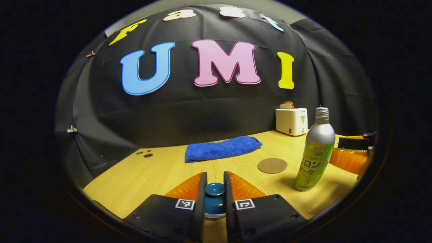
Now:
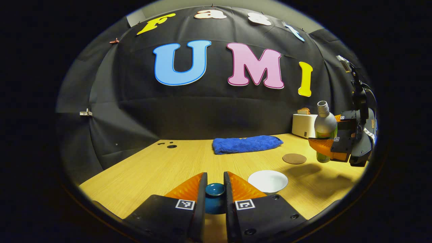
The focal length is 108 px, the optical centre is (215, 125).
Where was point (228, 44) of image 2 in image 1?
[194, 42]
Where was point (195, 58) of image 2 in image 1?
[158, 62]
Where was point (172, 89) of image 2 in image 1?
[140, 98]
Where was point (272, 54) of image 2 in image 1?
[245, 47]
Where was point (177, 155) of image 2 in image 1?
[150, 164]
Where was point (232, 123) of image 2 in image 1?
[206, 126]
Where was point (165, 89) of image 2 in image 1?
[134, 99]
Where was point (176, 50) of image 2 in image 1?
[140, 57]
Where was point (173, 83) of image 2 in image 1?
[139, 92]
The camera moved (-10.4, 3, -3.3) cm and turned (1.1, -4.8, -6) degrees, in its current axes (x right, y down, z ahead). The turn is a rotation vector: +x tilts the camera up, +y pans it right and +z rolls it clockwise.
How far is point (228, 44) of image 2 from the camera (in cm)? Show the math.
Same point in image 1: (194, 42)
Lens distortion: too large to triangulate
Depth ≈ 46.3 cm
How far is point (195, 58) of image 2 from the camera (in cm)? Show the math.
Same point in image 1: (158, 62)
Lens distortion: too large to triangulate
Depth ≈ 47.4 cm
